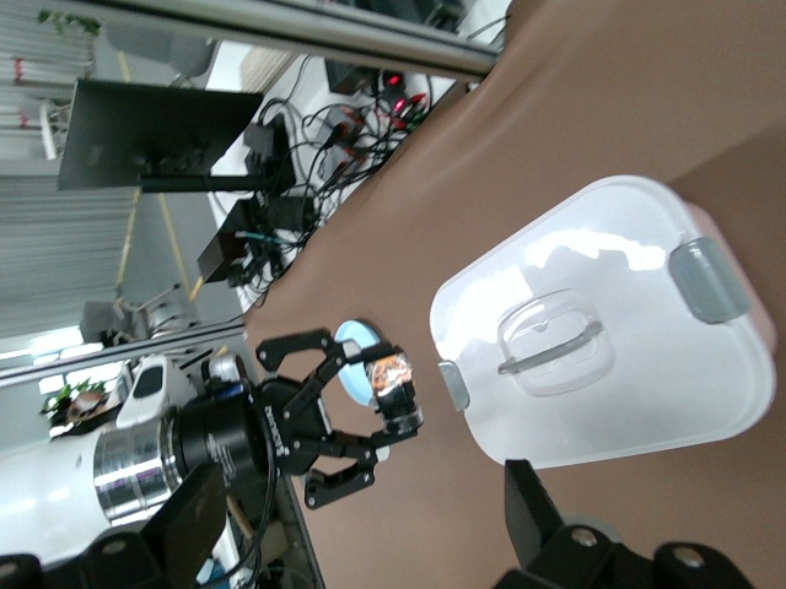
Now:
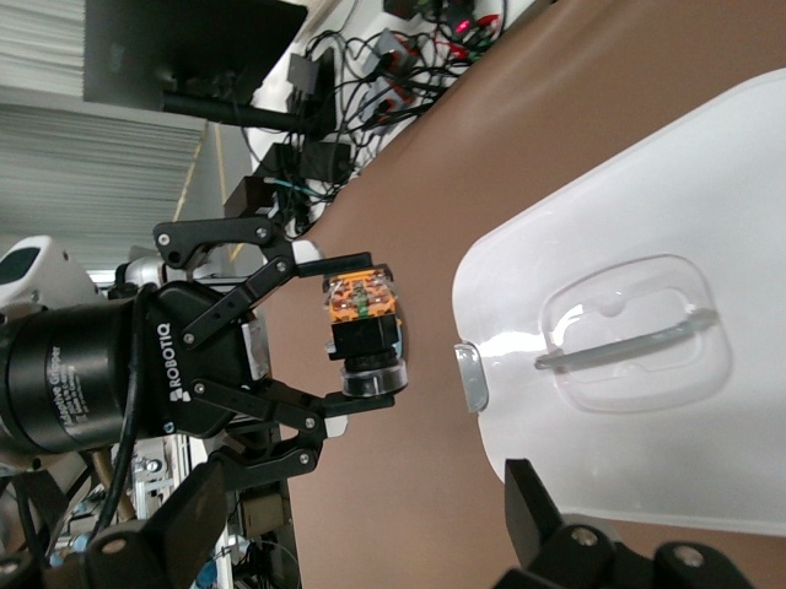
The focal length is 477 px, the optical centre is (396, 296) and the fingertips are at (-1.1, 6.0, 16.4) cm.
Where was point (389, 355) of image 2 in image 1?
[411, 405]
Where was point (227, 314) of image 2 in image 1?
[309, 396]
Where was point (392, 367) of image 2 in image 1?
[414, 412]
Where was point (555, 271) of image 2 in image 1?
[500, 304]
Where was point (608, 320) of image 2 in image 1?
[540, 334]
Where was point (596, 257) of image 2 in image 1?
[525, 292]
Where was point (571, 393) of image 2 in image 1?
[525, 385]
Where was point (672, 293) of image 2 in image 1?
[575, 313]
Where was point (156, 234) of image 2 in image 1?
[258, 351]
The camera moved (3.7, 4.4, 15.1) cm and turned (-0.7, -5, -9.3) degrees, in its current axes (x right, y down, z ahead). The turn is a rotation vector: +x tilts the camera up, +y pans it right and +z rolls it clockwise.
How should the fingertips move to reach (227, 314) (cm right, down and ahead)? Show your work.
In image 1: (309, 396)
Lens distortion: small
With the camera's turn undone = (309, 396) rotated by (0.7, 5, 9.3) degrees = (337, 377)
Disparity in x = 337 - 227 = 110 px
Pixels from centre = 337 - 396 = -59 px
Depth = (focal length · move right - pixels from centre · move ahead) / disparity = (477 · 3.7 - (-59) · 15.1) / 110 = (1764.9 - (-890.9)) / 110 = 2655.8 / 110 = 24.1 cm
Right of the camera = (x - centre x) · depth / focal length = (227 - 396) · 24.1 / 477 = -8.5 cm
Down from the camera = (y - centre y) · depth / focal length = (314 - 296) · 24.1 / 477 = 0.9 cm
Offset = (right, down, depth) - fingertips = (-8.5, 0.9, 24.1) - (-1.1, 6.0, 16.4) = (-7.4, -5.1, 7.7) cm
Would the fingertips close on that exact spot? no
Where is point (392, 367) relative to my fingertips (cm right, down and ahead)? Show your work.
In image 1: (414, 412)
Lens distortion: small
With the camera's turn undone = (414, 412) rotated by (0.7, 5, 9.3) degrees = (437, 411)
Disparity in x = 437 - 392 = 45 px
Pixels from centre = 437 - 396 = 41 px
Depth = (focal length · move right - pixels from centre · move ahead) / disparity = (477 · 3.7 - 41 · 15.1) / 45 = (1764.9 - 619.1) / 45 = 1145.8 / 45 = 25.5 cm
Right of the camera = (x - centre x) · depth / focal length = (392 - 396) · 25.5 / 477 = -0.2 cm
Down from the camera = (y - centre y) · depth / focal length = (367 - 296) · 25.5 / 477 = 3.8 cm
Offset = (right, down, depth) - fingertips = (-0.2, 3.8, 25.5) - (-1.1, 6.0, 16.4) = (0.9, -2.2, 9.1) cm
Would the fingertips close on that exact spot? no
